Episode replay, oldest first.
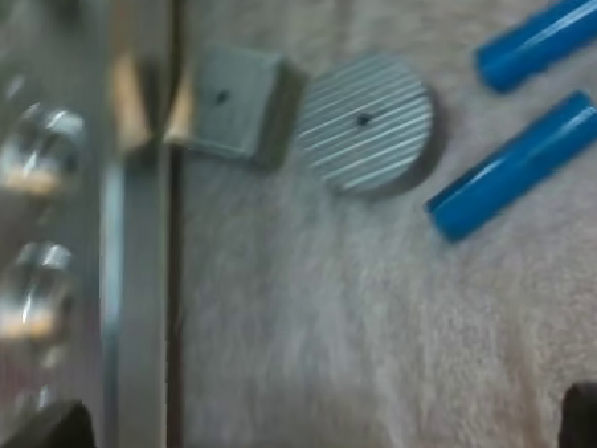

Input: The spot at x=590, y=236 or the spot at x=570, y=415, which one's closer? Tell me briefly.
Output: The closer one is the spot at x=570, y=415.
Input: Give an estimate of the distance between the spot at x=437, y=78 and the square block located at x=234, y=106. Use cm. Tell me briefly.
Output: Roughly 7.4 cm.
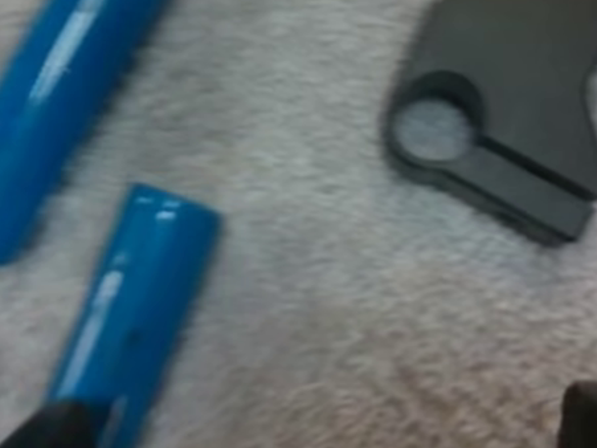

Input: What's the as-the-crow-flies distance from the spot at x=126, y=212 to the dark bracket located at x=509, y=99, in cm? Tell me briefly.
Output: My estimate is 6.5 cm.
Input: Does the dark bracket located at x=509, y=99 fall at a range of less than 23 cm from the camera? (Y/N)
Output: Y
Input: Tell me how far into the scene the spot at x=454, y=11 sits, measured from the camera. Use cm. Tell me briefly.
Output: Roughly 13.4 cm.
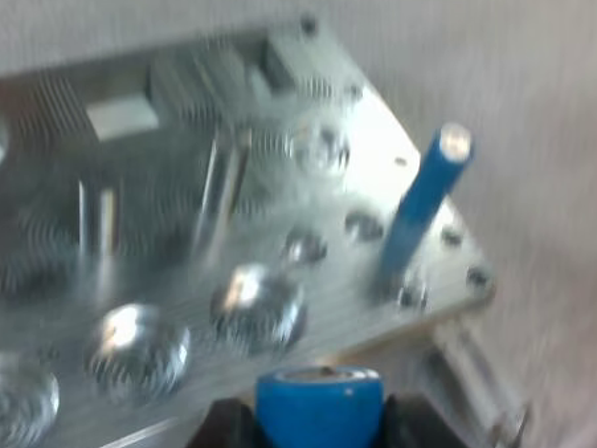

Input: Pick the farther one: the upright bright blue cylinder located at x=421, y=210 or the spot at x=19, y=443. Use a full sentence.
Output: The farther one is the upright bright blue cylinder located at x=421, y=210.
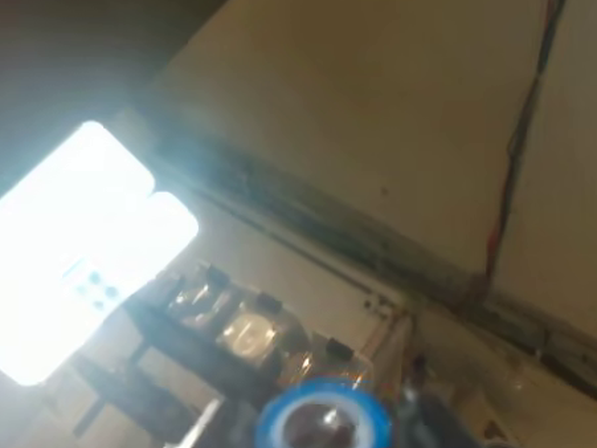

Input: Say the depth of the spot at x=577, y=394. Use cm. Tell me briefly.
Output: The camera is 179.1 cm from the spot at x=577, y=394.
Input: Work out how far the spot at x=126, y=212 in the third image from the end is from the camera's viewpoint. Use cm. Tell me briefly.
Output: Around 13.3 cm.
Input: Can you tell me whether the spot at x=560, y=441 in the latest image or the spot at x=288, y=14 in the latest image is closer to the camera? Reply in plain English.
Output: The spot at x=288, y=14 in the latest image, by the look of it.
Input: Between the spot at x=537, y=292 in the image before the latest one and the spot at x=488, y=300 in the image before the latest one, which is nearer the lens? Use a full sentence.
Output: It looks like the spot at x=488, y=300 in the image before the latest one is nearer.
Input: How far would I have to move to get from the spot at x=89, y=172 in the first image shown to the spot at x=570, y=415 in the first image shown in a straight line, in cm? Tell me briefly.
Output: Somewhere around 21.7 cm.
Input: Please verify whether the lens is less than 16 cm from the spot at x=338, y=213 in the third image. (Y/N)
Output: N
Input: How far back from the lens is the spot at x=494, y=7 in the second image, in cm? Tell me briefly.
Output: Roughly 13.3 cm from the viewpoint.
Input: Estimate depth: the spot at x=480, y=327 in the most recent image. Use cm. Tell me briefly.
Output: About 180.6 cm from the camera.
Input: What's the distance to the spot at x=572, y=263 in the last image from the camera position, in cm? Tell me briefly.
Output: Roughly 158.1 cm from the viewpoint.
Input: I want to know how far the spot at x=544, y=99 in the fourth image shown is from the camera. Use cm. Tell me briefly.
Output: Roughly 138.8 cm.
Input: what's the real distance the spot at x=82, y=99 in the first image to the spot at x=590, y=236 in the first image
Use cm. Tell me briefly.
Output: The distance is about 17.9 cm.
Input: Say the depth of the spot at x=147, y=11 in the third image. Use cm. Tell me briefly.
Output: Roughly 47.2 cm.
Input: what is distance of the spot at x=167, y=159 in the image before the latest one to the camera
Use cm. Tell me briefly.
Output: I'd estimate 34.8 cm.
